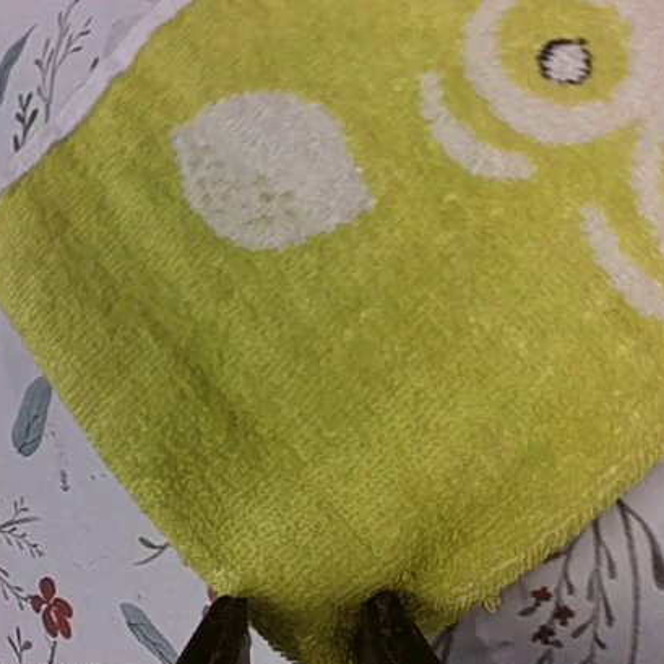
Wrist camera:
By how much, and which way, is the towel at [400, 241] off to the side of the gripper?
right: 1.6 cm

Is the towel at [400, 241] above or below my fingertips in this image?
above

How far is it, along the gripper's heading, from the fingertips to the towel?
approx. 2.7 cm

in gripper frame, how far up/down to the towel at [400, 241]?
up: 6.2 cm

